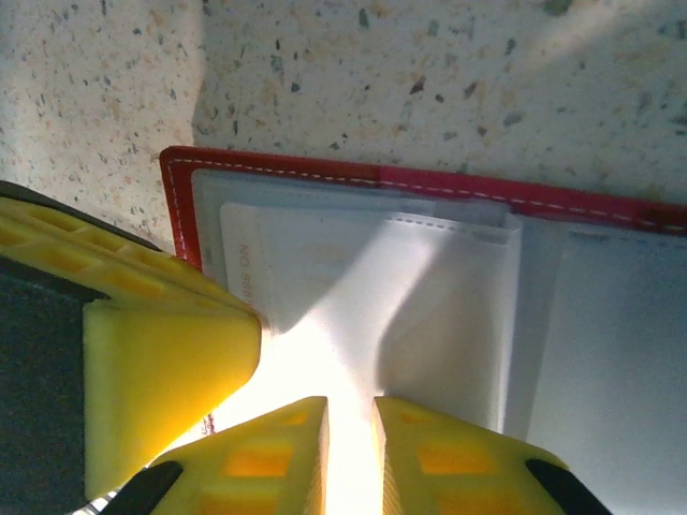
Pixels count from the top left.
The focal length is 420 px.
### Is the point at (158, 31) nearer the camera than the point at (183, 451) is? Answer yes or no.
no

### Which is at a greater distance from the camera, the pale card at (252, 268) or the point at (154, 493)?
the pale card at (252, 268)

### In terms of distance to the camera, which is greater: the point at (354, 430) or the point at (204, 370)?
the point at (354, 430)

### What is the true 3D distance from the point at (154, 493) to the pale card at (252, 268)? Round it.
approx. 5 centimetres

